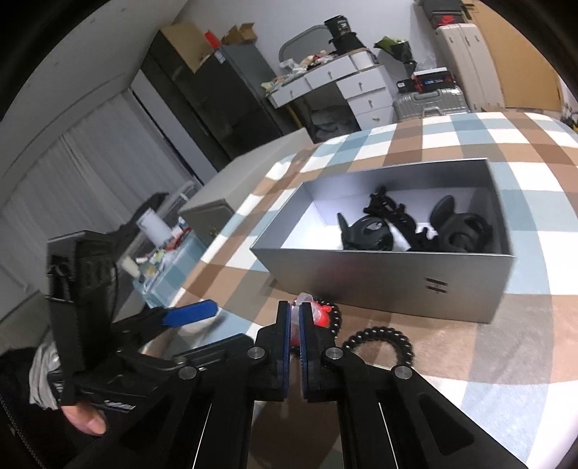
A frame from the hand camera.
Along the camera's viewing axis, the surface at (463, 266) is 3.3 in out.
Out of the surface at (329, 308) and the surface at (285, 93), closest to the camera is the surface at (329, 308).
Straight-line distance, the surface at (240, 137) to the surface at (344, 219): 91.2 in.
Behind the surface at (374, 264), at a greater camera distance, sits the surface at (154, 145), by 97.7 in.
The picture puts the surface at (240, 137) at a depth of 82.0 in.
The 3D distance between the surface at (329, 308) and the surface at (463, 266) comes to 4.1 in.
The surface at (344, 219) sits 7.2 in from the camera.
